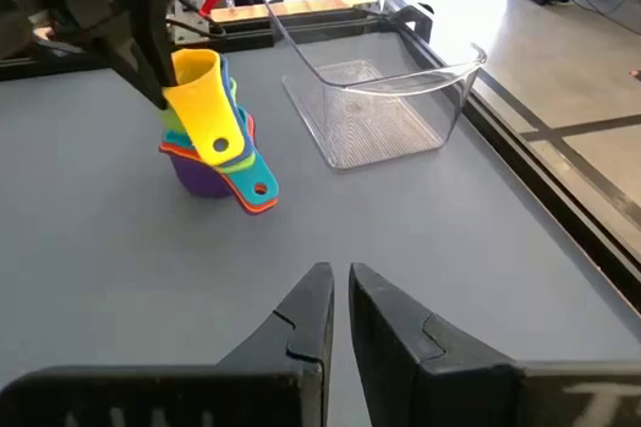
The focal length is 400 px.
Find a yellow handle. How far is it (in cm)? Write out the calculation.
Pixel: (196, 98)
Endpoints: (176, 114), (226, 99)
Size in pixels = √((226 - 176)² + (114 - 99)²) = 52 px
Real size ≈ 3.7 cm
Depth = focal length · real size / size in pixels = 400 · 3.7 / 52 = 28.5 cm
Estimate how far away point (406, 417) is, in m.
0.066
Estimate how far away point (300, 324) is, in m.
0.071
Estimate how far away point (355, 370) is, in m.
0.283
